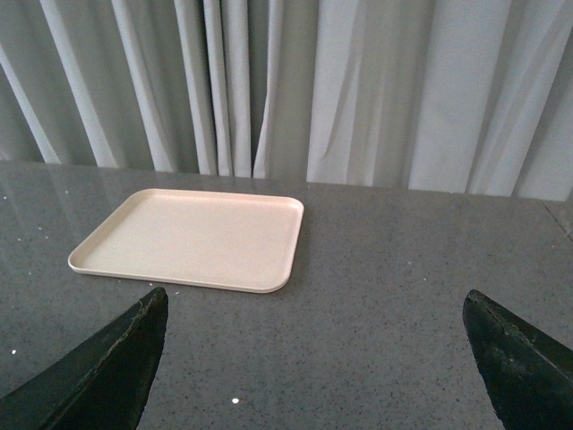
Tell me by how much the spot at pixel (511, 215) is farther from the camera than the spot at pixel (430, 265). 10.7 centimetres
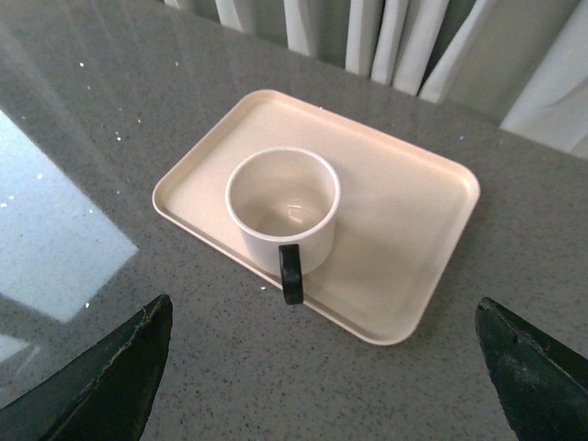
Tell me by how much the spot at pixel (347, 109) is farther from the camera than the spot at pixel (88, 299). 11.0 centimetres
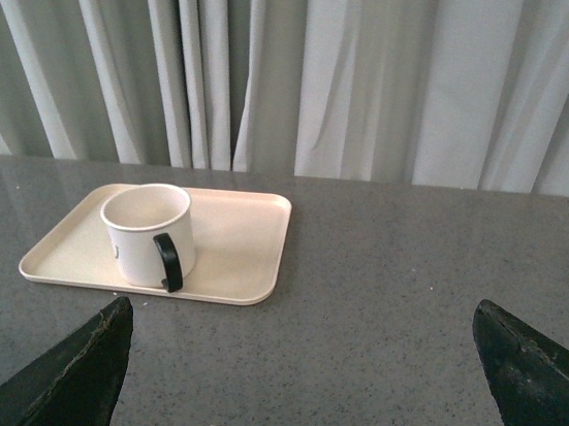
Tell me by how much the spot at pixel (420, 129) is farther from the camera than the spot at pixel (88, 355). 54.8 centimetres
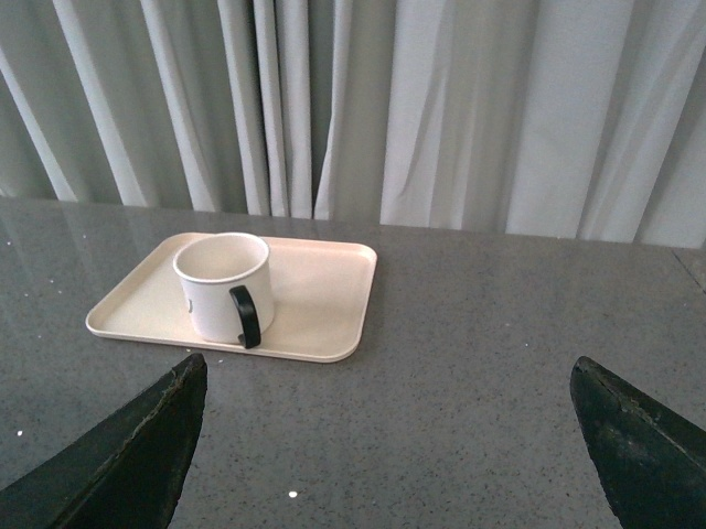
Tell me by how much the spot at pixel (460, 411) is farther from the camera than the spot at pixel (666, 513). 31.1 centimetres
